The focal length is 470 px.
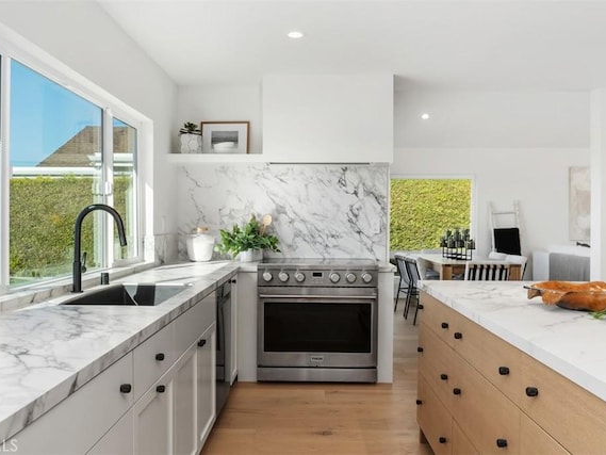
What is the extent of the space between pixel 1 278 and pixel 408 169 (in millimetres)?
6108

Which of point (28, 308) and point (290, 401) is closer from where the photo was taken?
point (28, 308)

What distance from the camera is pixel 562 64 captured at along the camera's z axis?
3.49 m

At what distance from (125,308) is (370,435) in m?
1.65

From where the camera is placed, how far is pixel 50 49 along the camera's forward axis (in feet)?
6.71

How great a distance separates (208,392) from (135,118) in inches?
78.9

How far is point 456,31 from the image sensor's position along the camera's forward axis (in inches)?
113

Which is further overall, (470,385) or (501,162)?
(501,162)

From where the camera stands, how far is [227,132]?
401cm

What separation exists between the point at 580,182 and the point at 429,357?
6226 millimetres

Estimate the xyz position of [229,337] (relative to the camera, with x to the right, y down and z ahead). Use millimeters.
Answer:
(-507, 756, 3232)

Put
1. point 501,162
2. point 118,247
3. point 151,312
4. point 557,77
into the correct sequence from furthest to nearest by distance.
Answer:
point 501,162 → point 557,77 → point 118,247 → point 151,312

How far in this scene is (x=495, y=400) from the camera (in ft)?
5.19

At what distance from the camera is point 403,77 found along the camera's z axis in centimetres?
380

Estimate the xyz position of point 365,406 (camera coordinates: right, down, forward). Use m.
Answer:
(0.41, 1.18, 3.10)

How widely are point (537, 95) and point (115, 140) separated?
4.84 m

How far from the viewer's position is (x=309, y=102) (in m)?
3.71

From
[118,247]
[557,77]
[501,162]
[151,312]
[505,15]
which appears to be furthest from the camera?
[501,162]

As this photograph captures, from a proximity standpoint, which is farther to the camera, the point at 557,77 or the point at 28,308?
the point at 557,77

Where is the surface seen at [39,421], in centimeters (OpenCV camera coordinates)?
(-50, 37, 88)

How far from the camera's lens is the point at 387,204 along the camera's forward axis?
13.1ft

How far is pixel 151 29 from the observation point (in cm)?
282

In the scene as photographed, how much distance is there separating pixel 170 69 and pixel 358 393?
9.14 feet
